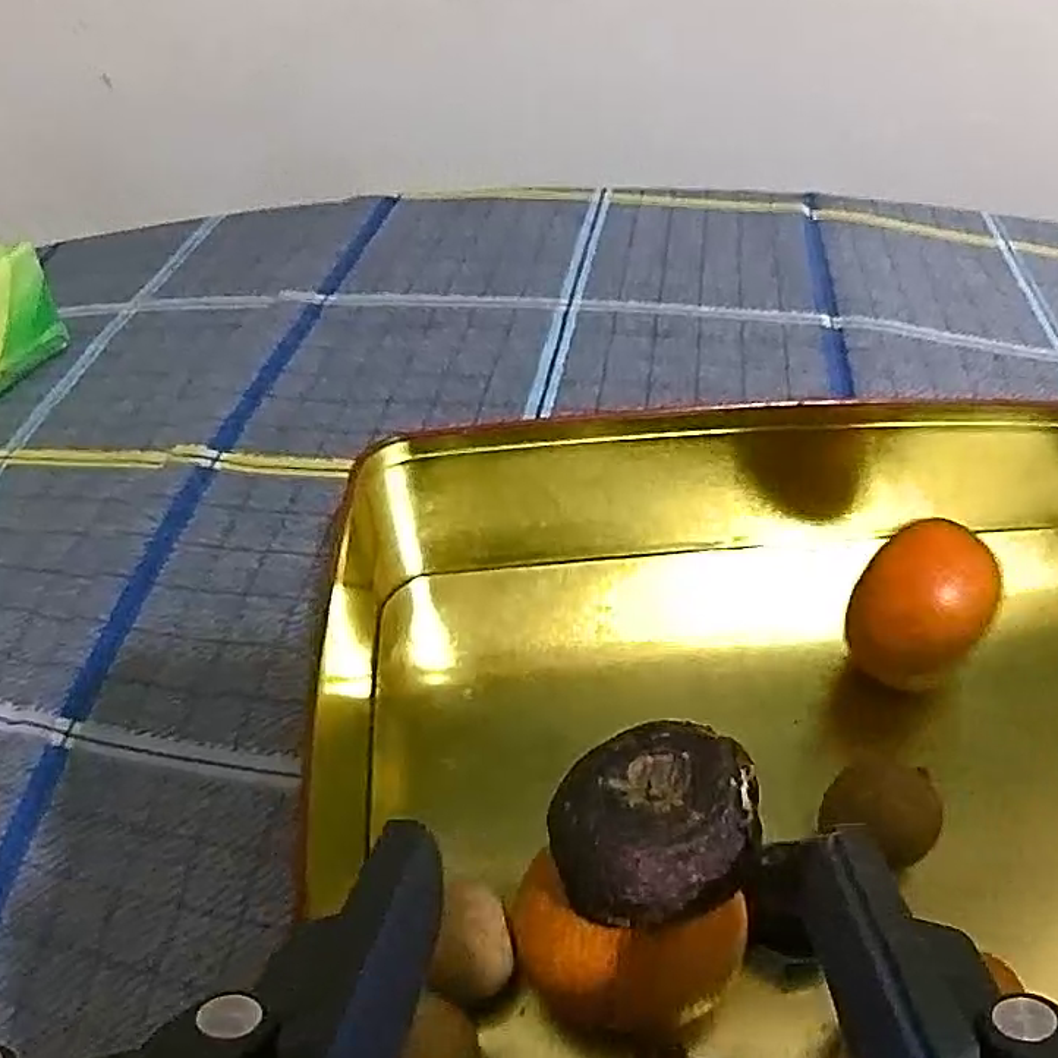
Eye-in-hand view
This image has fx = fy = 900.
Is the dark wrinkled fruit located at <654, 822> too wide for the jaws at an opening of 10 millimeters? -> Yes.
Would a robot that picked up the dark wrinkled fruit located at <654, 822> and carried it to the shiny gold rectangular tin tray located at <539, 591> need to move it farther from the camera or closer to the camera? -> farther
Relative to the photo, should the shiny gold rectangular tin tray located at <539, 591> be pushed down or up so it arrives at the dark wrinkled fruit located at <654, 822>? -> down
